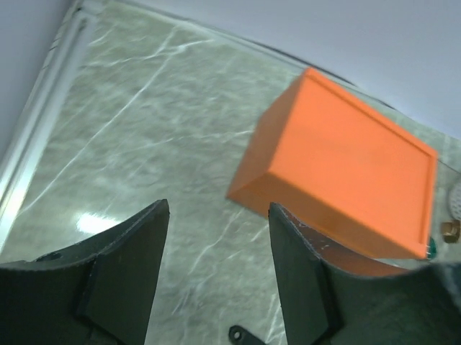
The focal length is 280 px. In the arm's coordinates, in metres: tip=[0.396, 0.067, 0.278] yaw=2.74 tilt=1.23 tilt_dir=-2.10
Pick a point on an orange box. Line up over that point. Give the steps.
Orange box: at (346, 180)
Where the gripper would land: (160, 245)
Error right in the picture ≈ 0.193 m
Error up in the picture ≈ 0.072 m
Picture right, in the arm's axes = (cos(yaw), sin(yaw)) = (cos(2.74), sin(2.74)) = (-0.920, 0.391)
Picture up, in the arm's axes = (-sin(yaw), cos(yaw)) = (-0.391, -0.920)
Move = error right × picture right + error up × picture up = 0.193 × (-0.920, 0.391) + 0.072 × (-0.391, -0.920) = (-0.206, 0.009) m
New position = tip + move = (0.396, 0.067) + (-0.206, 0.009) = (0.190, 0.076) m
Distance to move = √((-0.206)² + 0.009²) = 0.206 m
Lined up before moving (within 0.02 m)? 0.206 ≥ 0.02, so no
